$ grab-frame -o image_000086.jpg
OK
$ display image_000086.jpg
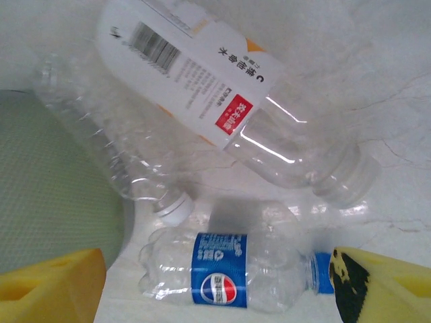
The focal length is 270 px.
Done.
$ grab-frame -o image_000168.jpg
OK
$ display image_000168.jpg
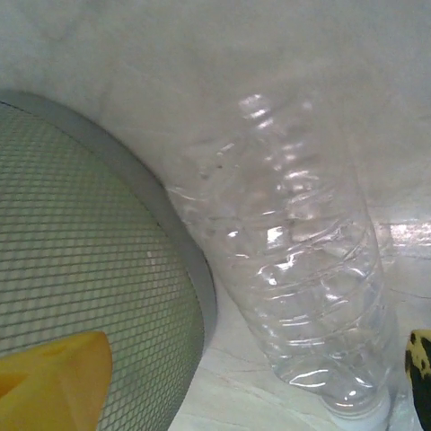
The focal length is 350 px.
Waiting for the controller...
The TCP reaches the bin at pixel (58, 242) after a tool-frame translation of 7 cm to the left, 1 cm up and 4 cm forward.
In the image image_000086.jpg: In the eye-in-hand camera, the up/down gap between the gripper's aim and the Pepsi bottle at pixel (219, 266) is 8 cm down.
